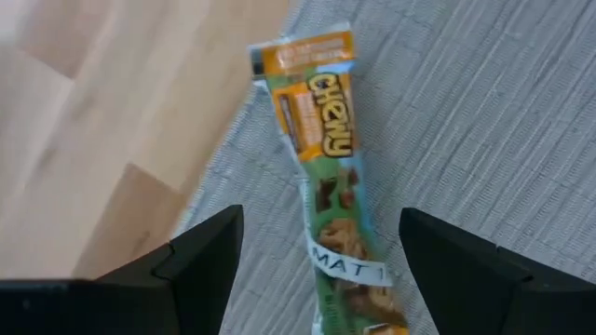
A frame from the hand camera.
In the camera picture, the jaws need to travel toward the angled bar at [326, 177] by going up.
